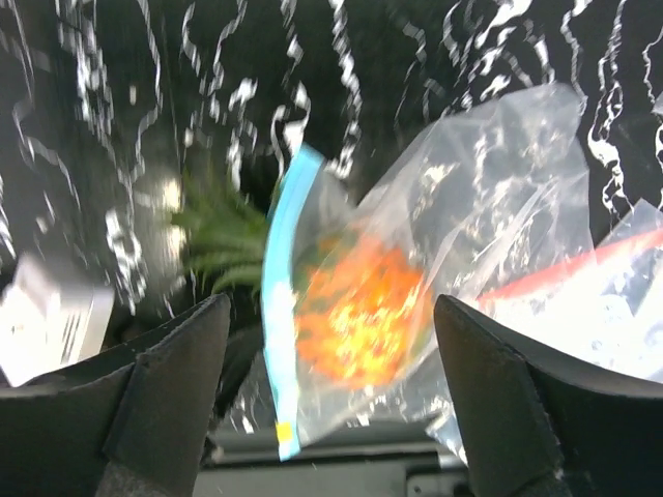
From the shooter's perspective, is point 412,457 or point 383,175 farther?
point 412,457

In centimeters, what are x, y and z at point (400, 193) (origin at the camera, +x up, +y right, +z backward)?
(4.7, 5.1, -32.1)

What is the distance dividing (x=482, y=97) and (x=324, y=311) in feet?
0.660

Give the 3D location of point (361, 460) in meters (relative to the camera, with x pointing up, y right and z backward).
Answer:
(-0.194, 0.024, -0.378)

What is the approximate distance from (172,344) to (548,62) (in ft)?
1.085

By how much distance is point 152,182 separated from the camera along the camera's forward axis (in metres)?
0.312

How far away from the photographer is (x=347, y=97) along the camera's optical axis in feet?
0.995

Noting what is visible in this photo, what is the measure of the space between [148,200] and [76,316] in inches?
6.55

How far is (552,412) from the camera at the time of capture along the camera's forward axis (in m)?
0.070

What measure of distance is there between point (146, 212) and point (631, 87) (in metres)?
0.388

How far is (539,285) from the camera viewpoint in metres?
0.343

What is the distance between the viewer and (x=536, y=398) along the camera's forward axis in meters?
0.076

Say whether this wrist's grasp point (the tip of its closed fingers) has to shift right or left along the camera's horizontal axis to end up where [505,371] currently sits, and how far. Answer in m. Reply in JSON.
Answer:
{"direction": "right", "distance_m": 0.039}

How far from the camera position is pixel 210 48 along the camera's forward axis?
29.2cm

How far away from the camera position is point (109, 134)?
0.303m

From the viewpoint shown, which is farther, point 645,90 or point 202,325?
point 645,90

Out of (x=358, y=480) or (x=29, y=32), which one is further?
(x=358, y=480)

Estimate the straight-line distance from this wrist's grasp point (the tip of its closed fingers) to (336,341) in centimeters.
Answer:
11.7

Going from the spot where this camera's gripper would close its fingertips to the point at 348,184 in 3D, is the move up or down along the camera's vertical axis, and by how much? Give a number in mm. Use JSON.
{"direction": "up", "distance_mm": 73}

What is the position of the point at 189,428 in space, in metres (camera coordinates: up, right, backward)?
(-0.047, -0.039, -0.108)

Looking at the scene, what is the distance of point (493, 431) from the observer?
0.096 metres

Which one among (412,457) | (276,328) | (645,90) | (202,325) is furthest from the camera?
(412,457)

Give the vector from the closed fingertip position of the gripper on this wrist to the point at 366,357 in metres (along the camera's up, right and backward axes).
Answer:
(-0.049, 0.022, -0.116)

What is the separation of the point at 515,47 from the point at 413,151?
106 mm

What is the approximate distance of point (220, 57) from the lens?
0.294 meters

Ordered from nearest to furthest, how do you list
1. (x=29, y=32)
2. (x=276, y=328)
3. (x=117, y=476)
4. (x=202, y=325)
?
1. (x=117, y=476)
2. (x=202, y=325)
3. (x=276, y=328)
4. (x=29, y=32)

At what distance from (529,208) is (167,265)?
298 mm
